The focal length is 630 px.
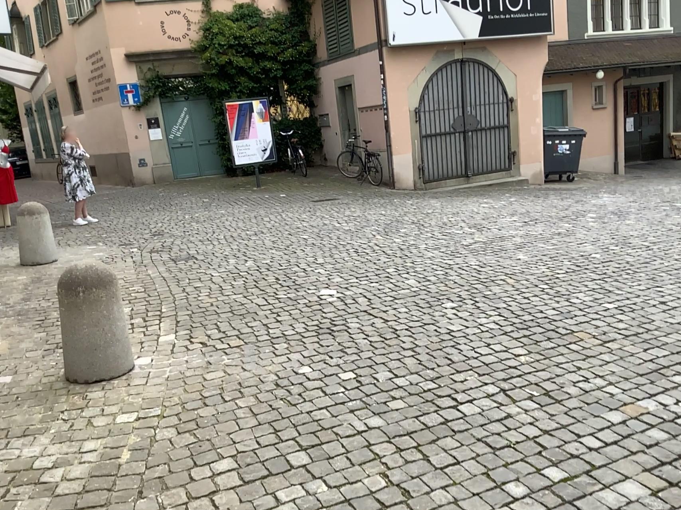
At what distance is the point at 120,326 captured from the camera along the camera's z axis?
3790 millimetres

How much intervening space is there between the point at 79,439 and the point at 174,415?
0.45 m

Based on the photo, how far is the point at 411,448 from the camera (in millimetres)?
2773

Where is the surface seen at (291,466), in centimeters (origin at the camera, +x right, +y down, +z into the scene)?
(-21, 90, 268)

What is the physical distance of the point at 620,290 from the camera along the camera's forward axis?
16.1 feet

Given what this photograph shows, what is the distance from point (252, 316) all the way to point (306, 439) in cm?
189

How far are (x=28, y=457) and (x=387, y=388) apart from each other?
1749 mm

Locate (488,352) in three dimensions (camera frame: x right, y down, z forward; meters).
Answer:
(0.89, 0.59, 3.78)

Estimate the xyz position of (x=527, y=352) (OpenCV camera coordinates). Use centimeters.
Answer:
(111, 58, 375)

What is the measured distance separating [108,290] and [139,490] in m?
1.51

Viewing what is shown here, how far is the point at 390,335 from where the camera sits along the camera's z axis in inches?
164

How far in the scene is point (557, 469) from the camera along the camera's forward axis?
256cm

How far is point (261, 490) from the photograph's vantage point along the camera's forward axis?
99.4 inches

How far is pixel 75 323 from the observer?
12.1 feet

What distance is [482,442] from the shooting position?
9.16 ft

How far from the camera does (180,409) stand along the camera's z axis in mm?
3252

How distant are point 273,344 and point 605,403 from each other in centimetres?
203
